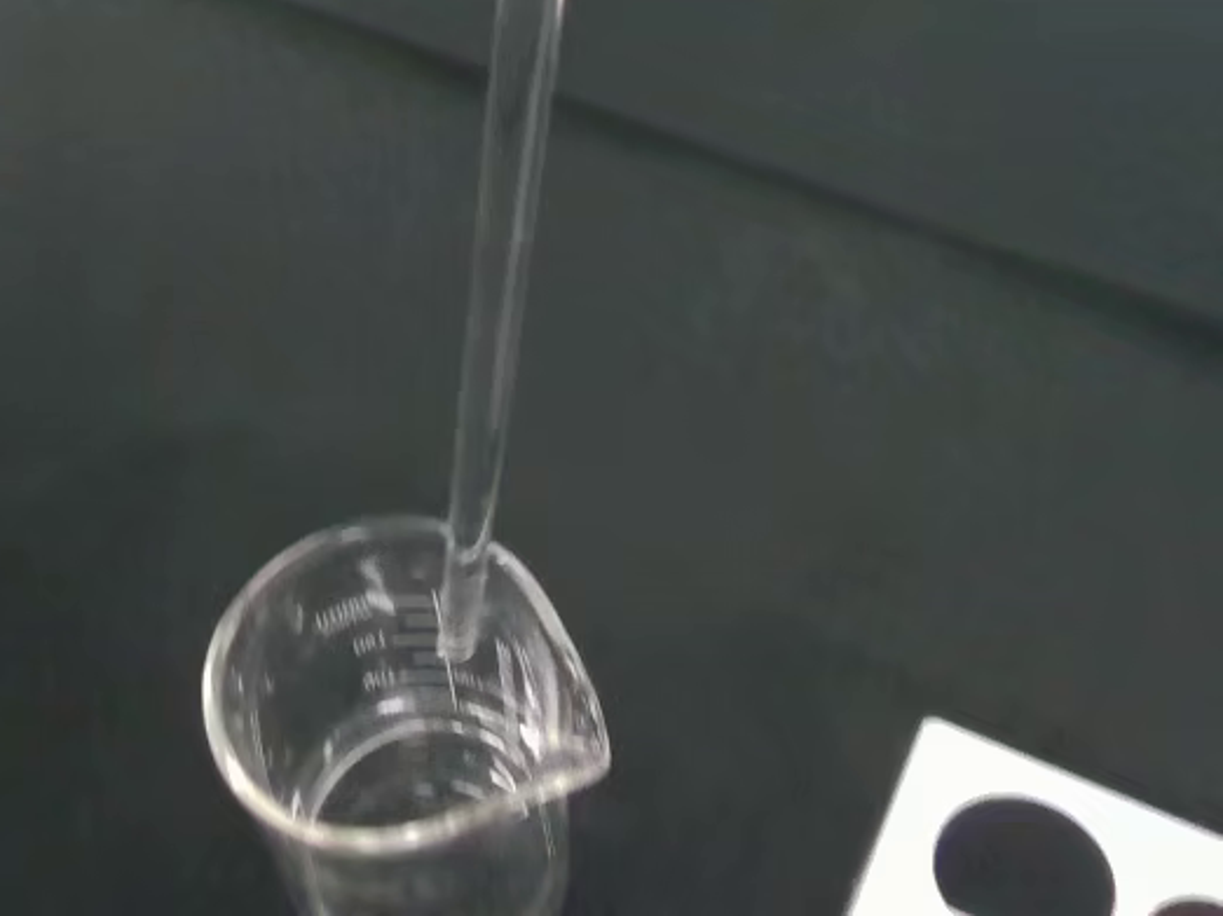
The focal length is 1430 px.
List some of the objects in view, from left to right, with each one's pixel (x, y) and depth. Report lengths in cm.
1. clear glass beaker: [383, 776], 33.9 cm
2. white rack with holes: [1139, 858], 24.8 cm

